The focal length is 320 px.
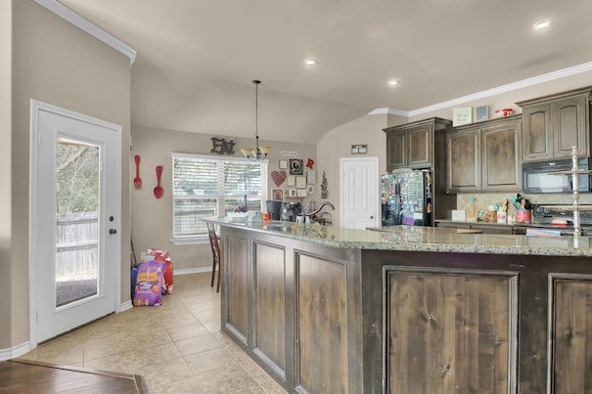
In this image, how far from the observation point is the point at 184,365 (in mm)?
2408

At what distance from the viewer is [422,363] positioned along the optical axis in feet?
4.76

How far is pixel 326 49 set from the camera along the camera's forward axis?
3346 mm

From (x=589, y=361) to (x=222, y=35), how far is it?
341cm

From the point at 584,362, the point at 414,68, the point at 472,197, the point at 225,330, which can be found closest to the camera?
the point at 584,362

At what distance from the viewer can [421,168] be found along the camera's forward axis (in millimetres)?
4930

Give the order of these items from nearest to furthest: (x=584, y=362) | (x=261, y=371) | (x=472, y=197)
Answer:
1. (x=584, y=362)
2. (x=261, y=371)
3. (x=472, y=197)

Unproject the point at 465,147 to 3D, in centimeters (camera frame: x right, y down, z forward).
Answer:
(243, -71, 462)

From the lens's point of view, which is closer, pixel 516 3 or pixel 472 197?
pixel 516 3

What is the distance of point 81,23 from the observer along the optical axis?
3.02 metres

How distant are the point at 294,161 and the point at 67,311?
14.3 ft

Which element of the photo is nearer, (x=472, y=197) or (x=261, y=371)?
(x=261, y=371)

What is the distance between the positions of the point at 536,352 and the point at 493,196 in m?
3.75

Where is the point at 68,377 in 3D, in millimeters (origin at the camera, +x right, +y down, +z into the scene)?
(-1557, 1242, 2221)

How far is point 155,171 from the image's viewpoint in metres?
5.13

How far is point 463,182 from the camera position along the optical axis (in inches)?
182

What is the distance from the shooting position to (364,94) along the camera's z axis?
15.8 feet

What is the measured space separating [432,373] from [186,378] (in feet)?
5.38

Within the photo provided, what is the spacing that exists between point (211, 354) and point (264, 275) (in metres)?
0.88

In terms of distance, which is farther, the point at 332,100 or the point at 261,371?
the point at 332,100

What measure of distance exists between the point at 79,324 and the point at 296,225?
2.39 metres

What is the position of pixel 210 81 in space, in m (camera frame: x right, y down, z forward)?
(-1.13, -1.54, 4.35)

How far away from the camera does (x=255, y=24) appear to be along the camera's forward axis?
2908 mm
